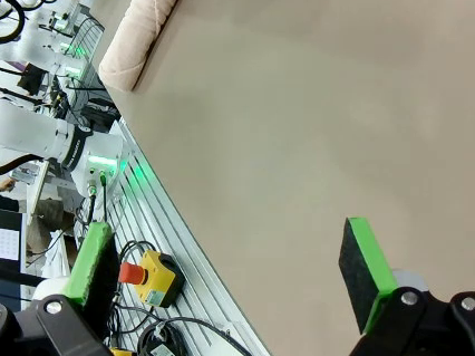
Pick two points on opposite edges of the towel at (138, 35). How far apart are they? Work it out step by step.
Actual size ≈ 6.9 cm
Opposite edges: (119, 26), (153, 42)
Apparent size = √((153 − 119)² + (42 − 26)²) = 38 px
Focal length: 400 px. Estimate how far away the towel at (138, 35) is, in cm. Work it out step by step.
Depth = focal length × actual size ÷ apparent size = 400 × 6.9 ÷ 38 = 72.6 cm
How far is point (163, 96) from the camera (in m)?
0.620
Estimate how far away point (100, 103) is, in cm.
200.2
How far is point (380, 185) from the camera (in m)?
0.265
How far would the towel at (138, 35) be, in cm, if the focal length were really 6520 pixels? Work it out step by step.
Depth = focal length × actual size ÷ apparent size = 6520 × 6.9 ÷ 38 = 1183.9 cm
